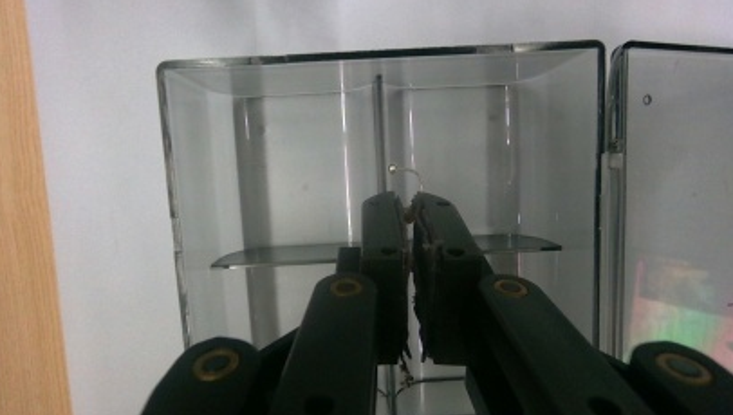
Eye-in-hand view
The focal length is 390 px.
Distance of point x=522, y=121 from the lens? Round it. 15 centimeters.
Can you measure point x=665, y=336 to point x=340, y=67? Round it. About 17 centimeters.
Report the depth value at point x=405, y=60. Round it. 11 centimeters, roughly.
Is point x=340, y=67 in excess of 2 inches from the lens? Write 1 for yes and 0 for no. 1
